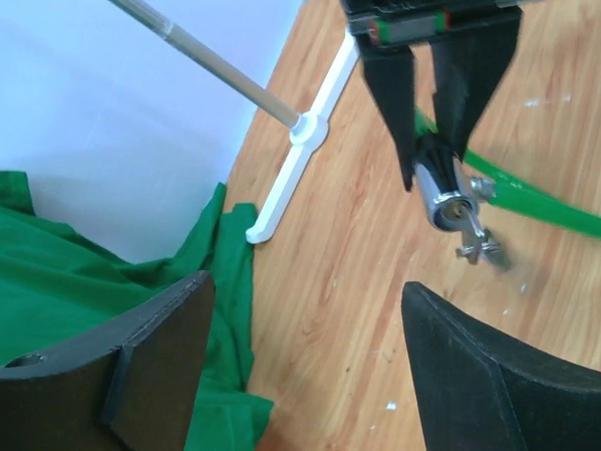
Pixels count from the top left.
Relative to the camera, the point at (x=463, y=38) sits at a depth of 177 millimeters.
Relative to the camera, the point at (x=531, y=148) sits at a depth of 413 millimeters.
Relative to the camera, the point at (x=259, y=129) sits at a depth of 806 millimeters.
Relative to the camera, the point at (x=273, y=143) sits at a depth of 750 millimeters.
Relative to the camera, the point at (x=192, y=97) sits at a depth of 784 millimeters.
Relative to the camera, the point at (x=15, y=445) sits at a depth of 55 millimeters.
